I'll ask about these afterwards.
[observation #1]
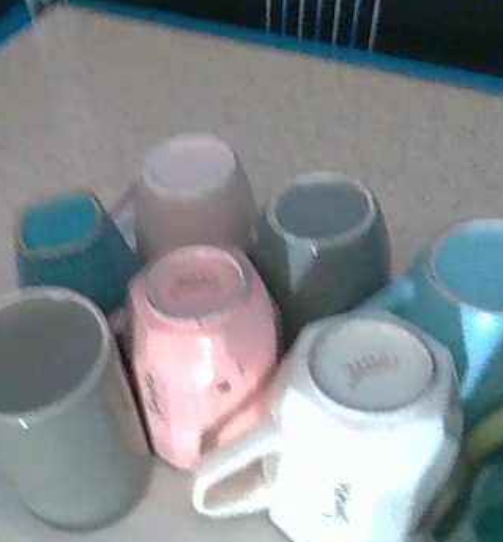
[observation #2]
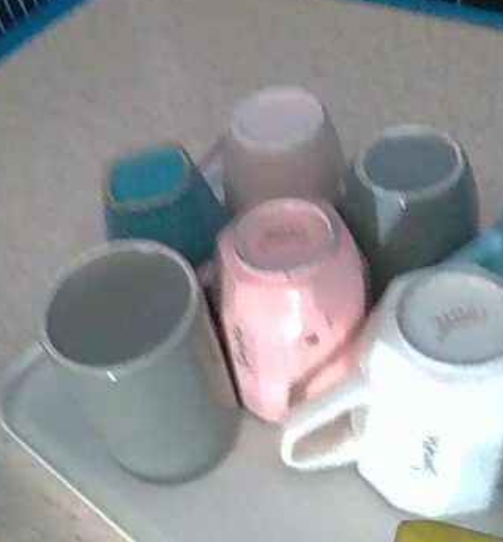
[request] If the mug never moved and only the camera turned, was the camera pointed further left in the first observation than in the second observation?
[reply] no
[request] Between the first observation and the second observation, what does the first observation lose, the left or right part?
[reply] left
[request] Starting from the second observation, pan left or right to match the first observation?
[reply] right
